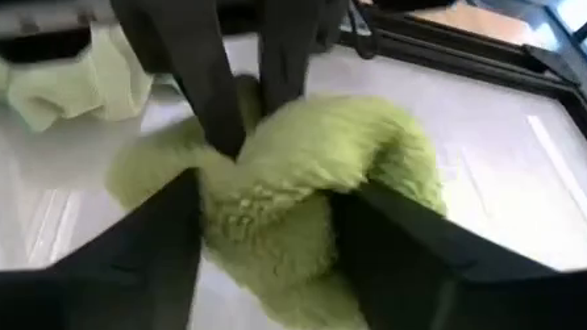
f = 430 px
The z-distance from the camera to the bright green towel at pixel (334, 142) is 9.1 cm.
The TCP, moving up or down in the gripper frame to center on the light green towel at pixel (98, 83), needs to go 2.1 cm down.
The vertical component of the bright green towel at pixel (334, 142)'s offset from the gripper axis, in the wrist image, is 1.8 cm up.
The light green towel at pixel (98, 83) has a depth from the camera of 26.7 cm.
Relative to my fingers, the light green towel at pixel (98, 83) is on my left.
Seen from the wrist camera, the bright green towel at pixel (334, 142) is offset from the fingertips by 1.1 cm to the right.
